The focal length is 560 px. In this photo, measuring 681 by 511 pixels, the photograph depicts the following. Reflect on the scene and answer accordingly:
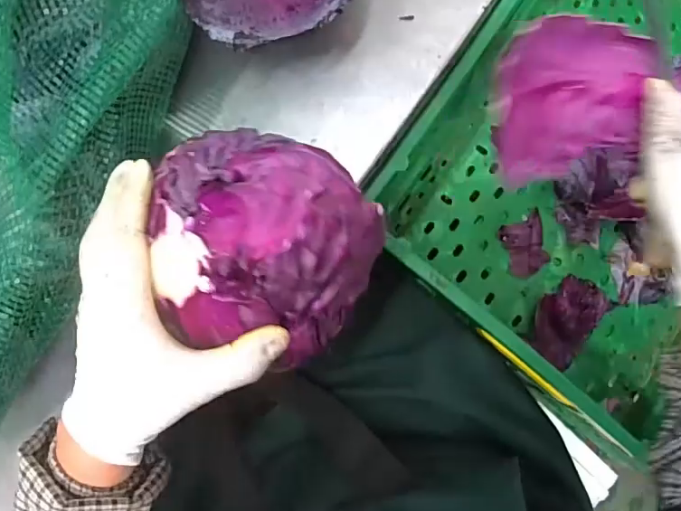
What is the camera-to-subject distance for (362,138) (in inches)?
15.87

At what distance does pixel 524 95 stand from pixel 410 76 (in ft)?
0.306

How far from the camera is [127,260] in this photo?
268 millimetres

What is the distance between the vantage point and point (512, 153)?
35.2 cm

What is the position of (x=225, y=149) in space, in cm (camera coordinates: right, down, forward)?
(-6.1, -5.7, 29.0)

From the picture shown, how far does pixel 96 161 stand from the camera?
0.323m

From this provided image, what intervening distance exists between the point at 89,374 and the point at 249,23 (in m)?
0.283

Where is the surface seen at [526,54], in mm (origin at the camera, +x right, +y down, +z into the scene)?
(124, -124, 326)

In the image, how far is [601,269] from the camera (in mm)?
605

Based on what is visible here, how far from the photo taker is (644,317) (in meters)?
0.602

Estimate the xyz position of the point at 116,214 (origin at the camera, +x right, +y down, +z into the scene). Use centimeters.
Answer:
(-11.7, -2.2, 27.5)

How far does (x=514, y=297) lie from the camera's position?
0.615m

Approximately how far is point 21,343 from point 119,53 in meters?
0.198

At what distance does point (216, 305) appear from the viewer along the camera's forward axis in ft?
0.886

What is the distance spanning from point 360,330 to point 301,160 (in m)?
0.202

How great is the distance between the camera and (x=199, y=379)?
0.265 metres
